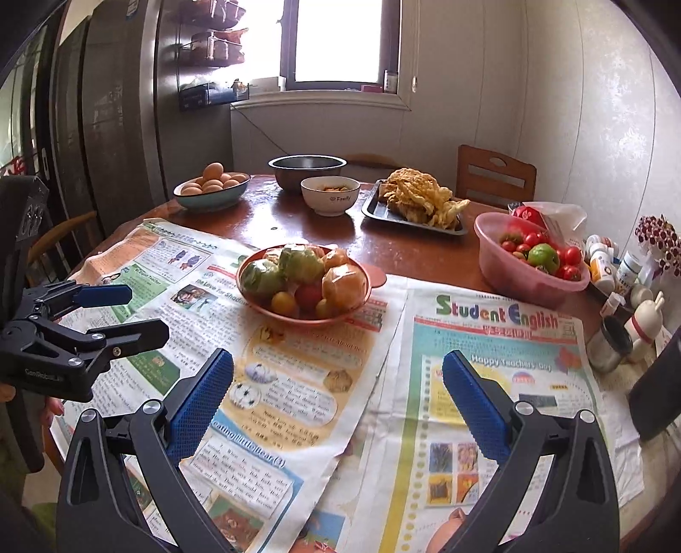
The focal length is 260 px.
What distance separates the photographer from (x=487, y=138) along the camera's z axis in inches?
40.75

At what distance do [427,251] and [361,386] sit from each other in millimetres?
267

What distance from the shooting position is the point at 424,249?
0.409 meters

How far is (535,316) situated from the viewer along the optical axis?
0.861 ft

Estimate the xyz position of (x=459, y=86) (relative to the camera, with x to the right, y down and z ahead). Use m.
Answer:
(0.592, -0.943, 0.904)

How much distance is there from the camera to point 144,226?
1.392 ft

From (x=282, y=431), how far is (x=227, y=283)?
7.85 inches

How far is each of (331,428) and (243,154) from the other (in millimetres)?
1388

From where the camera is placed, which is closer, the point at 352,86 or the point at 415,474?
the point at 415,474

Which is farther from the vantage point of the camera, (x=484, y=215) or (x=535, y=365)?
(x=484, y=215)

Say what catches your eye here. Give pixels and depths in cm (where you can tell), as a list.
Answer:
- steel bowl [306,170]: 51.8 cm
- wooden chair [496,178]: 98.8 cm
- white bowl [330,200]: 44.5 cm
- rabbit figurine [645,317]
- pink basin [510,272]: 28.1 cm

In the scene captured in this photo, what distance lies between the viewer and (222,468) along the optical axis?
0.140 m

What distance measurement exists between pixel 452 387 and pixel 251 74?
158.4 cm

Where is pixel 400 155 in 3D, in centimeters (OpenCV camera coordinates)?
(31.2, -62.5, 116.9)

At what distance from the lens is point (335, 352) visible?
0.238 metres

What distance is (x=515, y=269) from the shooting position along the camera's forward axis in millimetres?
270

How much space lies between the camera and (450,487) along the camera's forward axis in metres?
0.134

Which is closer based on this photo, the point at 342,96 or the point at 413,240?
the point at 413,240
